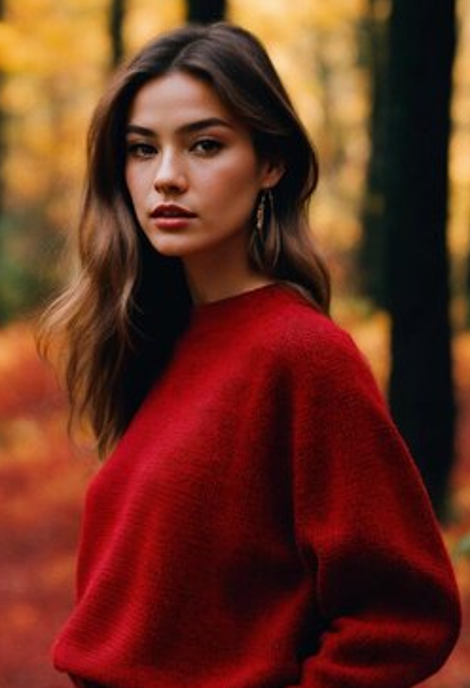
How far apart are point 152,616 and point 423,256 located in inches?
268

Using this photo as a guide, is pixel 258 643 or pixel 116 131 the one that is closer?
pixel 258 643

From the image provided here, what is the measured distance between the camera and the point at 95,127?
2.80m

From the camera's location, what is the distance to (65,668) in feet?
8.27

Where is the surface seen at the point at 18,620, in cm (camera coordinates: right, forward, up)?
(-150, 914, -192)

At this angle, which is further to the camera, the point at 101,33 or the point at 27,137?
the point at 27,137

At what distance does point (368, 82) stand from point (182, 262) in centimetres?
2174

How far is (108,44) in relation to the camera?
77.3 feet

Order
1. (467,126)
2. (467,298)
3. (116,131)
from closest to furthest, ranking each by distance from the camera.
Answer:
(116,131), (467,298), (467,126)

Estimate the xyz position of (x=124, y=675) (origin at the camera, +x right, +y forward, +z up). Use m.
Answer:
(-0.20, 2.39, -0.60)

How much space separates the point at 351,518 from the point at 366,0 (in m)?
20.2

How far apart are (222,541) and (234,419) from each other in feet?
0.73

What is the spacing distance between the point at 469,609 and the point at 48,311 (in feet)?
19.2

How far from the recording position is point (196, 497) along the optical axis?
7.86 ft

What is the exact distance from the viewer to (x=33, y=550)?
11.1 metres

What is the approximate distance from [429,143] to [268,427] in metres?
6.63

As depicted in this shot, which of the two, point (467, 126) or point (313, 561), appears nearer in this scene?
point (313, 561)

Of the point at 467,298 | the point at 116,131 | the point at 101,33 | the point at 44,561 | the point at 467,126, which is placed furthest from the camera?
the point at 467,126

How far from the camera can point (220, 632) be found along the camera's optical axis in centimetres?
236

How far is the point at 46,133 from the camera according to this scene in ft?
96.7

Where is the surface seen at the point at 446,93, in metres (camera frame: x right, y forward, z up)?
(1.40, 8.75, 1.66)

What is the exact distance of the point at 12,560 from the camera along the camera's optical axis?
425 inches

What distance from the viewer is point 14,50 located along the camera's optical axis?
18.2 metres
